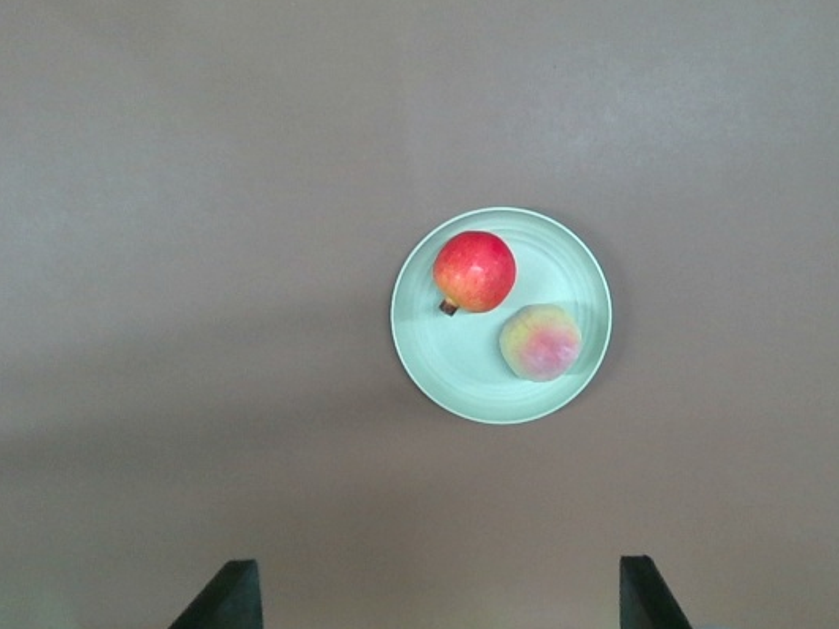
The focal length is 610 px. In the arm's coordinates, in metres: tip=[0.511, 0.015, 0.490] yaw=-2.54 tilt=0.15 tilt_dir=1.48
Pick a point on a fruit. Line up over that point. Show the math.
Fruit: pixel (542, 338)
Spot straight below the gripper: (509, 296)
Offset right in the image ≈ 0.034 m
Offset up in the image ≈ -0.032 m
Image right, in the arm's axes = (cos(yaw), sin(yaw)) = (cos(-2.54), sin(-2.54)) = (-0.824, -0.566)
Image up, in the arm's axes = (-sin(yaw), cos(yaw)) = (0.566, -0.824)
Move = offset right × image right + offset up × image up = 0.034 × (-0.824, -0.566) + (-0.032) × (0.566, -0.824) = (-0.046, 0.007) m
Goal = tip + move = (0.511, 0.015) + (-0.046, 0.007) = (0.465, 0.022) m
Distance to move = √((-0.046)² + 0.007²) = 0.047 m
Lined up before the move (within 0.02 m)? 0.047 ≥ 0.02, so no
